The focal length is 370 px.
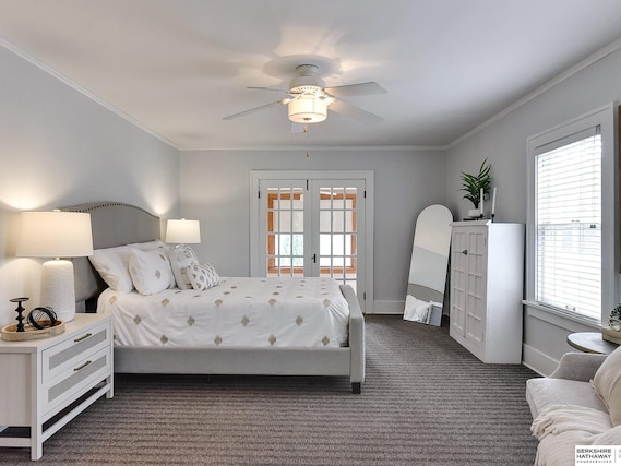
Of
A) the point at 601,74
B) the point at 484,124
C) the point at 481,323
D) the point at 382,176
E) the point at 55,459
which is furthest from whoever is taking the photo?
the point at 382,176

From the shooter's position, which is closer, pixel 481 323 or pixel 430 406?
pixel 430 406

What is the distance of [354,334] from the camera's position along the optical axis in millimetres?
2785

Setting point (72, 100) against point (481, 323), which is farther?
point (481, 323)

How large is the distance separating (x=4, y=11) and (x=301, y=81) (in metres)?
1.71

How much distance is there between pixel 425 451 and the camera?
210 cm

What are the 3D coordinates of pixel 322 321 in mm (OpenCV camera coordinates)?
(90, 674, 2824)

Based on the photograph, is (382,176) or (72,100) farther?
(382,176)

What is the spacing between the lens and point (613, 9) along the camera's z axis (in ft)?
6.55

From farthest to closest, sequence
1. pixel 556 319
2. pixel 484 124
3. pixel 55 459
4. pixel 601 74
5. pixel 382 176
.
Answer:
1. pixel 382 176
2. pixel 484 124
3. pixel 556 319
4. pixel 601 74
5. pixel 55 459

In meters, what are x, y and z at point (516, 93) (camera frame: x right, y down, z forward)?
(1.81, -1.22, 3.27)

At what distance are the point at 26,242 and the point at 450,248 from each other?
449 cm

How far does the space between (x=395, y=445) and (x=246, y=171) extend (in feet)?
13.7

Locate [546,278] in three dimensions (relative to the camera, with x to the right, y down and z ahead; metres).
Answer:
(1.98, 0.39, 3.14)

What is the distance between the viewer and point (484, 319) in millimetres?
3461

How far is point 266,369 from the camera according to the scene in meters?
2.84

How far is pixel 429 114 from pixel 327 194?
199 centimetres

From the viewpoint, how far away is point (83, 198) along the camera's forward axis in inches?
122

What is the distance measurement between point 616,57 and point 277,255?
13.8 feet

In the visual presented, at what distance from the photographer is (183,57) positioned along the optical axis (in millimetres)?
2507

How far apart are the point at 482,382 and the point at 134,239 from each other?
3.51 metres

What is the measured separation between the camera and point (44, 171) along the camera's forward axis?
264 cm

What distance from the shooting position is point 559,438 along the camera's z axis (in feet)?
4.59
